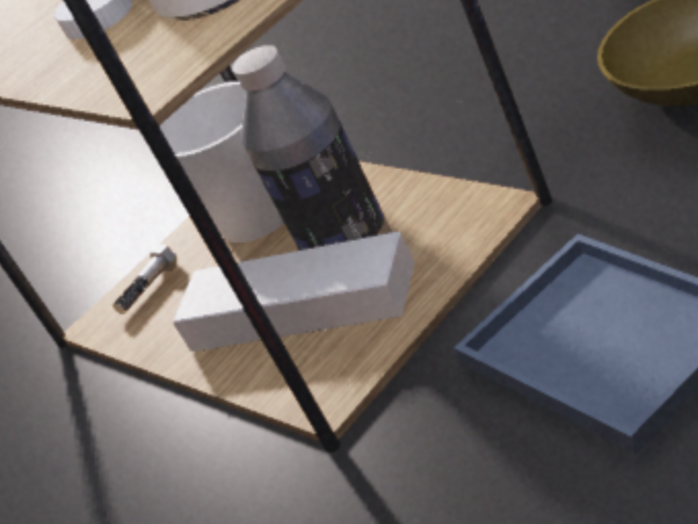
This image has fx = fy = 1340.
Input: Distance of the surface at (181, 120) from the lens (m)?
Output: 0.985
Input: Distance of the bolt located at (146, 276) from the lens (m)?
Output: 0.969
Input: Distance of the bottle located at (304, 157) from the lens (m)?
Output: 0.842
Input: Distance of the surface at (645, 346) from the lens (m)?
Output: 0.740
Input: Distance of the surface at (438, 522) from the lens (m)?
Output: 0.704
Input: Distance of the surface at (263, 366) from the lens (m)?
Output: 0.856
